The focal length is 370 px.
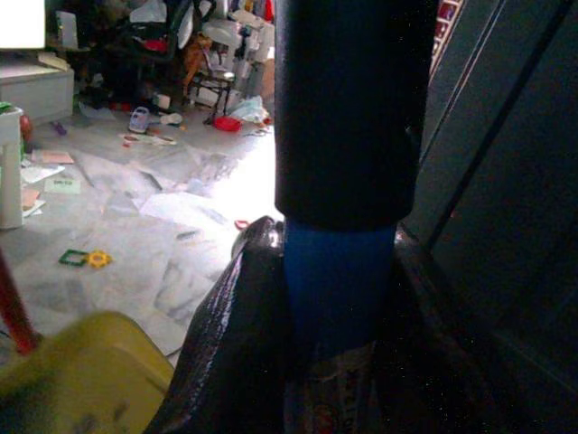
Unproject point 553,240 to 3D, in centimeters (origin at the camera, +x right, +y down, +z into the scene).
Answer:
(27.4, 2.7, 38.1)

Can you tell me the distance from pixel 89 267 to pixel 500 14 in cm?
116.5

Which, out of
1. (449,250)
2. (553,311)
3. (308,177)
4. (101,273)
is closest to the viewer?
(308,177)

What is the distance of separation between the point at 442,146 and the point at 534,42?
127mm

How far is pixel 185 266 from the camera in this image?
4.081ft

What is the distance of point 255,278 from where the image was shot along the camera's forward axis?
64mm

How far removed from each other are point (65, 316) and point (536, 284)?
1.023 meters

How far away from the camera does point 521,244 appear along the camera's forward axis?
402mm

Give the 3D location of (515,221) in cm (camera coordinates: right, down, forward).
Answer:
(25.0, 0.8, 40.5)

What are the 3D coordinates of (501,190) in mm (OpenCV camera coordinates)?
(239, -27, 412)

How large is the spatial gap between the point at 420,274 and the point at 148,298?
1122 mm

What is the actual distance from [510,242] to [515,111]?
0.469ft

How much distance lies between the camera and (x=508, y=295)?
1.362ft

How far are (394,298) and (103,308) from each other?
1.095 metres

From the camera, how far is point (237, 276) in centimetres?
6.6

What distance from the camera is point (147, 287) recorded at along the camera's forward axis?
1108 millimetres

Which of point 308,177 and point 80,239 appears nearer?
point 308,177

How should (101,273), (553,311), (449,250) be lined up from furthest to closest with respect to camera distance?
(101,273) > (449,250) > (553,311)

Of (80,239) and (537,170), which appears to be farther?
(80,239)

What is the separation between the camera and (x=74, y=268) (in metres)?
1.097

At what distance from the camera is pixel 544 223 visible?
38.6cm

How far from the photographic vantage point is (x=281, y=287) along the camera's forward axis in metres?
0.065

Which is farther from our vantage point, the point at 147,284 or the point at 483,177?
the point at 147,284
